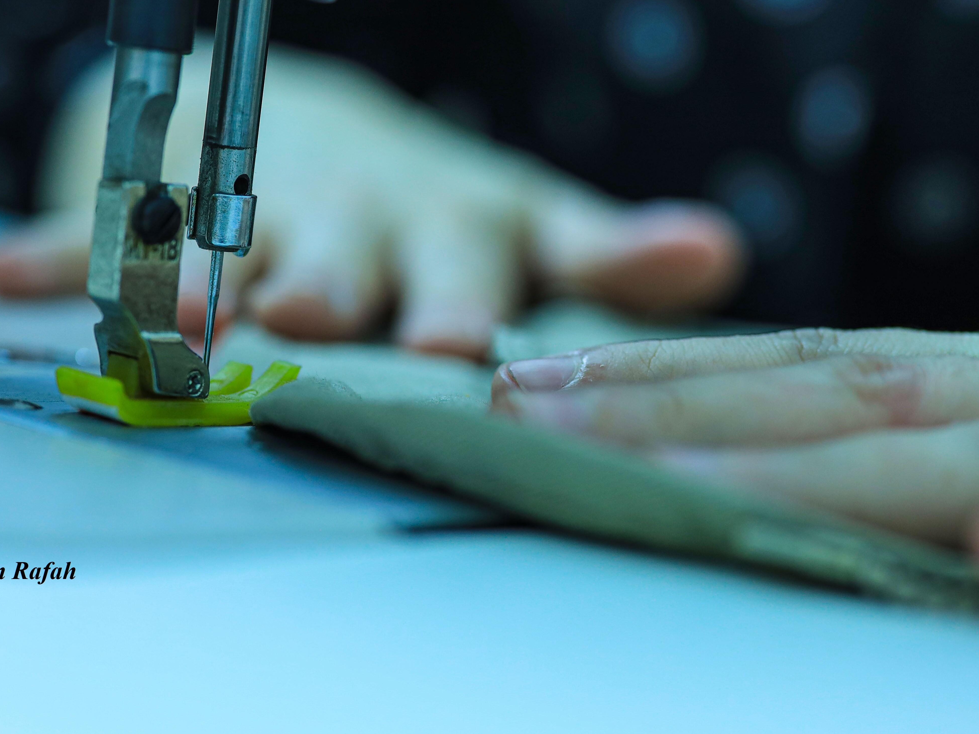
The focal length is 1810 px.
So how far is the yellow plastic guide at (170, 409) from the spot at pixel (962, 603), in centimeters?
About 10 centimeters.

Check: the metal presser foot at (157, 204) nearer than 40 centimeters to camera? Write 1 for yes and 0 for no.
1

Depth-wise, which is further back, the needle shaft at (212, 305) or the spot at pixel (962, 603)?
The needle shaft at (212, 305).

